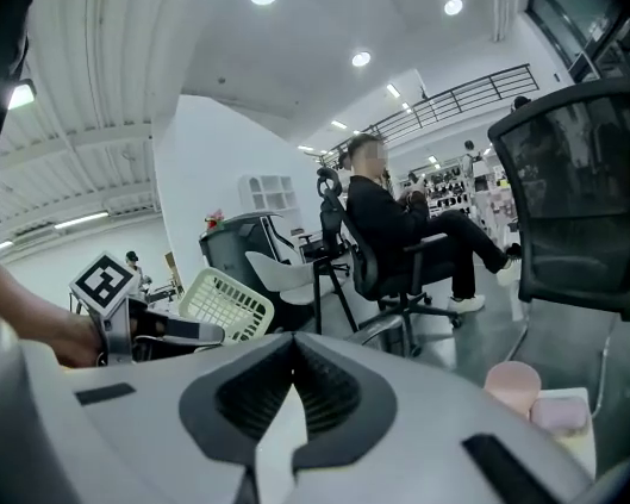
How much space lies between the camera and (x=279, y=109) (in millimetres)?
5590

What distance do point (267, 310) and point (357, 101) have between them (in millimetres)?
7322

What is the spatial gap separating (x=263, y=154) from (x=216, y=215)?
238.3cm

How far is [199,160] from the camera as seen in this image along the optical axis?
214.9cm

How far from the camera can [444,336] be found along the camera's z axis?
93.9cm

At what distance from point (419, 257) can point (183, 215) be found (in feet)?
5.95

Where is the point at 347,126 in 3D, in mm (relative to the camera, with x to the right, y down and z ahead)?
(1348, -4822, 6130)

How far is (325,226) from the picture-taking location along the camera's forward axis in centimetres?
245.1

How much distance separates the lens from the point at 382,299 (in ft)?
4.74

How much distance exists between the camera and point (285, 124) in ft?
20.36

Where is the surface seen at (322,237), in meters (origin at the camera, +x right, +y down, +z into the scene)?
(0.114, -0.222, 2.804)

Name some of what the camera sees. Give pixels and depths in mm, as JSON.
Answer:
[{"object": "green plastic basket", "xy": [225, 305], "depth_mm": 239}]

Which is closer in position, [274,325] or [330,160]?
[274,325]

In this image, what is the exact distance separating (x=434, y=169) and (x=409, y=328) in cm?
585.5

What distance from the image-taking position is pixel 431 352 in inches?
34.26

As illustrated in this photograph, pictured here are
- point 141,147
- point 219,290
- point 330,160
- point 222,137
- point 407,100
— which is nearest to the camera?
point 219,290

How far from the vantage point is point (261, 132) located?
3.06m
